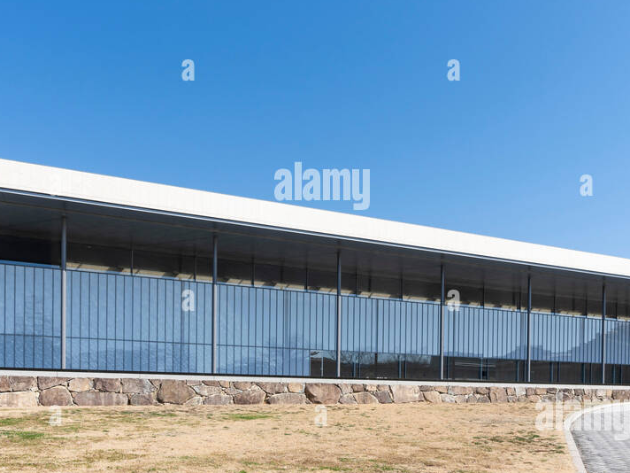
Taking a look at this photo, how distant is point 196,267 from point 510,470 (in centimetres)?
1926

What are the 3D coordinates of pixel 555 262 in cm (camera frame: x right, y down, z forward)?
(1348, 147, 3844)

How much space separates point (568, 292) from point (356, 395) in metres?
17.9

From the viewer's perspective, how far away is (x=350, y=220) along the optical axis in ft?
104

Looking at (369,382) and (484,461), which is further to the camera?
(369,382)

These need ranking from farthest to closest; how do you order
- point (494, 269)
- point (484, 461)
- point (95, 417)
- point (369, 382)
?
1. point (494, 269)
2. point (369, 382)
3. point (95, 417)
4. point (484, 461)

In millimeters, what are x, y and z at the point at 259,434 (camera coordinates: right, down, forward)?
(-1118, 4007, 13984)

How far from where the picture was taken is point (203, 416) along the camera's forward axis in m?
17.4

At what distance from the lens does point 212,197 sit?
27.6 m

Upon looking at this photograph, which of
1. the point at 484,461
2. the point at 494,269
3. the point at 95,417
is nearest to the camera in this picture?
the point at 484,461

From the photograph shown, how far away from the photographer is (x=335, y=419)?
59.0 feet

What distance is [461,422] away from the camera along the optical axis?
17.8m

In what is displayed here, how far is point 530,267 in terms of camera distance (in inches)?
1120

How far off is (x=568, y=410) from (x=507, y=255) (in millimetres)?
14009

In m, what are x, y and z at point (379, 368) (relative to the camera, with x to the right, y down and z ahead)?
(2.75, 5.62, 29.45)

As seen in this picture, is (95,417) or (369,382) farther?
(369,382)

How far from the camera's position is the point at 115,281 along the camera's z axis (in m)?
24.1

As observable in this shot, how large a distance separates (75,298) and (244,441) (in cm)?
1274

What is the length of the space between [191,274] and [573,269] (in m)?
15.9

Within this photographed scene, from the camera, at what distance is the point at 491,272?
30.4 m

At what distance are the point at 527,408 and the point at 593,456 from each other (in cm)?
1057

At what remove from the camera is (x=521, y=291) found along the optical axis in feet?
117
